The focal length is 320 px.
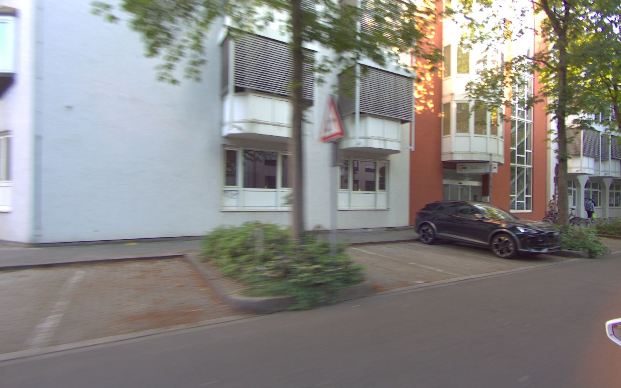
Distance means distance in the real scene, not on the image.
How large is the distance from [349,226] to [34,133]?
10359 mm

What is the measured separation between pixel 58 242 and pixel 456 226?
11434mm

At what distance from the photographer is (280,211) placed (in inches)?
457

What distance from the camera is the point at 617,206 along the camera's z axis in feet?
94.3

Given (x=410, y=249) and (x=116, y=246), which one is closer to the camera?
(x=116, y=246)

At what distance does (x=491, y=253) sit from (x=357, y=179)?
29.2 feet

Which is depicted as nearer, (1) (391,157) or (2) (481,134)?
(1) (391,157)

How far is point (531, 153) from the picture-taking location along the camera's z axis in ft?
69.0

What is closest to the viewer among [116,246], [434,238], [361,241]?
[116,246]

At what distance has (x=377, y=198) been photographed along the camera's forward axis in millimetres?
14072

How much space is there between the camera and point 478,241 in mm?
9591

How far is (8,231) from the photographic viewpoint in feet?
27.7

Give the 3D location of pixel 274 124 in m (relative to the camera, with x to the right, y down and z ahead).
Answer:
(-1.23, -2.22, 10.22)

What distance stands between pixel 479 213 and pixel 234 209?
7798mm

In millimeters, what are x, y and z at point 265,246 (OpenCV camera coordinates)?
(-832, 848, 5553)

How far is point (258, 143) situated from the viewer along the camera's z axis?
36.6 ft

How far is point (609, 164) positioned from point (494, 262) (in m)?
24.5

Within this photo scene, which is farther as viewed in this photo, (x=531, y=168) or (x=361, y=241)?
(x=531, y=168)

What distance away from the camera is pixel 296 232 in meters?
5.42

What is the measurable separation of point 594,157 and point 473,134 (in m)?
15.7

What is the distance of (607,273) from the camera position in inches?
265

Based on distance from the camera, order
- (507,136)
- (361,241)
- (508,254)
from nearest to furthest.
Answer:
(508,254) < (361,241) < (507,136)

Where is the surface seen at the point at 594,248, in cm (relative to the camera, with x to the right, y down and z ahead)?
(851, 152, 961)
